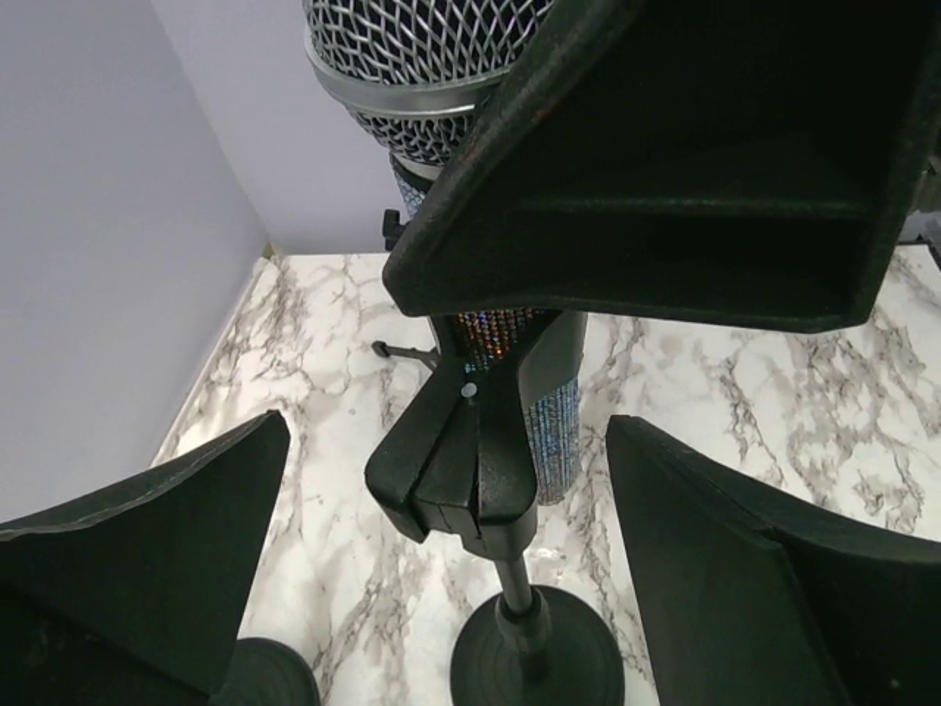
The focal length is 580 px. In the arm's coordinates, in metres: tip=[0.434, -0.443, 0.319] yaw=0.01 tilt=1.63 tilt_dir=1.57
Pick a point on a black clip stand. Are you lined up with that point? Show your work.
Black clip stand: at (452, 471)
Going straight down, the gripper lands at: (449, 432)
Error right in the image ≈ 0.004 m
Error up in the image ≈ -0.021 m
Image right, in the arm's axes = (cos(yaw), sin(yaw)) = (cos(0.01), sin(0.01)) = (1.000, 0.010)
Image up, in the arm's axes = (-sin(yaw), cos(yaw)) = (-0.010, 1.000)
Move = error right × image right + error up × image up = 0.004 × (1.000, 0.010) + (-0.021) × (-0.010, 1.000) = (0.004, -0.021) m
New position = tip + move = (0.434, -0.443) + (0.004, -0.021) = (0.438, -0.464) m
Distance to move = √(0.004² + (-0.021)²) = 0.021 m
Lined up (within 0.02 m)? 0.021 ≥ 0.02, so no
